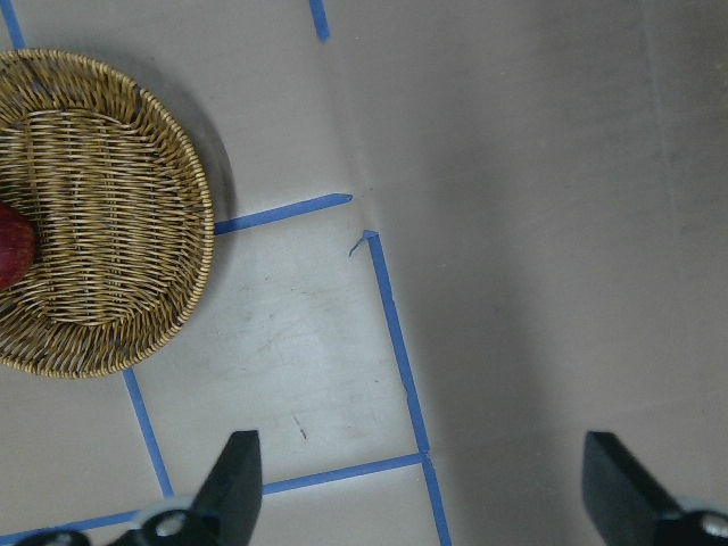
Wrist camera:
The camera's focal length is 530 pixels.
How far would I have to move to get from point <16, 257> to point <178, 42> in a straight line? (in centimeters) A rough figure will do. Approximately 21 cm.
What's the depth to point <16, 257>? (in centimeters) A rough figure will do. Close to 40 cm.
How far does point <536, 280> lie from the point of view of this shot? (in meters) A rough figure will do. 0.43 m, roughly.
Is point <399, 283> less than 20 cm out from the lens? No.
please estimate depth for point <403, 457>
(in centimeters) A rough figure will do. Close to 47 cm.
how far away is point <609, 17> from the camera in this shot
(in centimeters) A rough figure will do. Close to 39 cm.
